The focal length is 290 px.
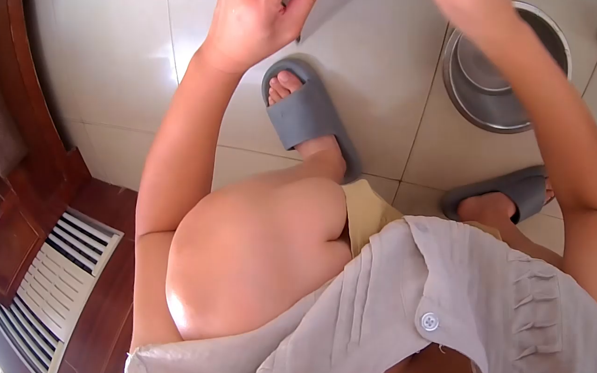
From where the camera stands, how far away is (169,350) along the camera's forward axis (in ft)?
0.48

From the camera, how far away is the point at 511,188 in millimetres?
448

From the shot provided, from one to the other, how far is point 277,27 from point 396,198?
1.546 ft

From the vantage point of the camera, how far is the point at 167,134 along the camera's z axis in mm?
253

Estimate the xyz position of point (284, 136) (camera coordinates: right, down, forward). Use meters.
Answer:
(-0.026, -0.087, 0.493)

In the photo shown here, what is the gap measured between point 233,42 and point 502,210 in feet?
1.71

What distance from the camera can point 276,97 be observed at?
48.8 centimetres

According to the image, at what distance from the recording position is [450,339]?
0.431ft

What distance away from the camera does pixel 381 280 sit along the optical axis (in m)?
0.17

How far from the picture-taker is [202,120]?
249 mm

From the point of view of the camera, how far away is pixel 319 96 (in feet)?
1.54

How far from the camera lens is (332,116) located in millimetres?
489

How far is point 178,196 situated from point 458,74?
1.367 feet

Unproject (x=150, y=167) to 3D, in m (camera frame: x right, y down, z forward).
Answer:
(-0.153, -0.020, 0.268)

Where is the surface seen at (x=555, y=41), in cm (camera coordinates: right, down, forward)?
(32.8, -19.9, 22.4)
